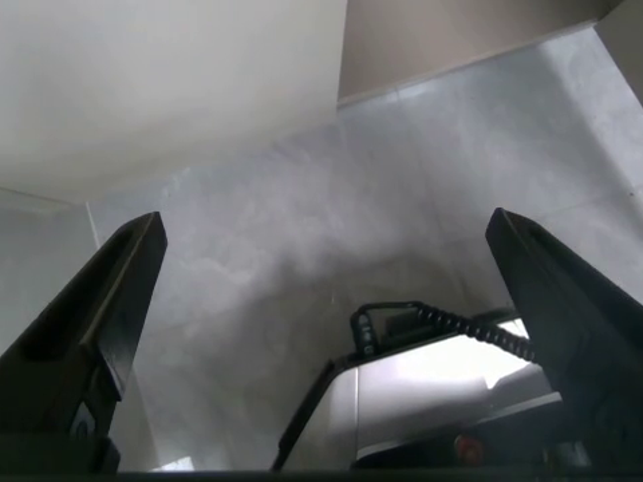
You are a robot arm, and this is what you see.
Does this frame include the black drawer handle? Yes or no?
no
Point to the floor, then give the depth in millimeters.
[272, 213], 726 millimetres
